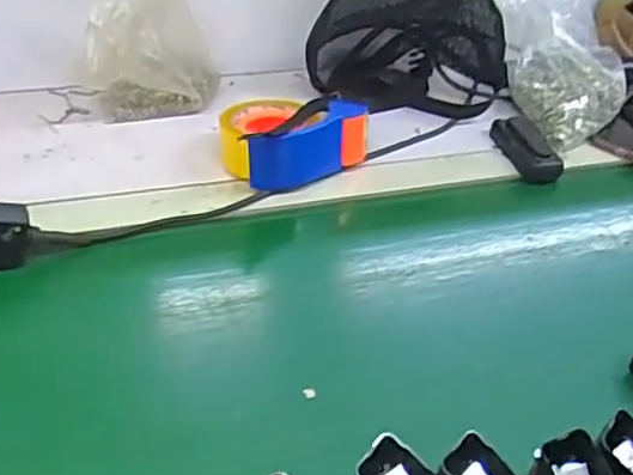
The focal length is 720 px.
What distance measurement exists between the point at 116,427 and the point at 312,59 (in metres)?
0.486

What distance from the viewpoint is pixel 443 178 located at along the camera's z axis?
2.731 feet

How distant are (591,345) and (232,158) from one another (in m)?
0.392

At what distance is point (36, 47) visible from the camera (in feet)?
3.030

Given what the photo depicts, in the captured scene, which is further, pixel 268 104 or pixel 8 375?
pixel 268 104

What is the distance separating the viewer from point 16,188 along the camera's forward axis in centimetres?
73.7

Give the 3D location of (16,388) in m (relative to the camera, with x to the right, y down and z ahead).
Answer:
(-0.275, 0.138, 0.657)

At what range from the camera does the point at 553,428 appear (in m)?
0.608

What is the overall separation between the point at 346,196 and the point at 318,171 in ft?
0.175

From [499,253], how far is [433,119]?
0.244 metres

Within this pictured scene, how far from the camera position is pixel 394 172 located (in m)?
0.830

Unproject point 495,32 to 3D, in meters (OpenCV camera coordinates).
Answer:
(0.220, -0.251, 0.879)

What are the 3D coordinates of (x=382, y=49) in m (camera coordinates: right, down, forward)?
(0.090, -0.255, 0.975)

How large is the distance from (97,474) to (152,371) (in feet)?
0.345

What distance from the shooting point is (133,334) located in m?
0.695

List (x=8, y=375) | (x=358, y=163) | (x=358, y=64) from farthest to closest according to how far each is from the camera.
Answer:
(x=358, y=64), (x=358, y=163), (x=8, y=375)

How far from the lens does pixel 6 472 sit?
2.098ft

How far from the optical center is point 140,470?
678 mm

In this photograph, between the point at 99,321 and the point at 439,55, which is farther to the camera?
the point at 439,55

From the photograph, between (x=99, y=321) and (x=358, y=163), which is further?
(x=358, y=163)

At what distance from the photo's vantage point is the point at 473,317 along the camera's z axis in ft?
2.212

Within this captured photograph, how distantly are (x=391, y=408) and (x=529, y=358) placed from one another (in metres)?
0.133

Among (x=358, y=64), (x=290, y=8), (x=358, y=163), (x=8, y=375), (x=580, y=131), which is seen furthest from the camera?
(x=290, y=8)
